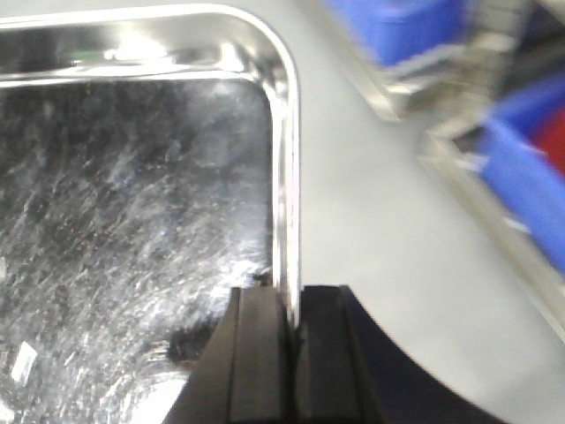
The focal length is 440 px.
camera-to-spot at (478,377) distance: 973 mm
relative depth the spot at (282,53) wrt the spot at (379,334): 66 mm
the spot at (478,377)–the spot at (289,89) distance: 1008 mm
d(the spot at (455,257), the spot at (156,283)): 1048 mm
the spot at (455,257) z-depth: 1086 mm
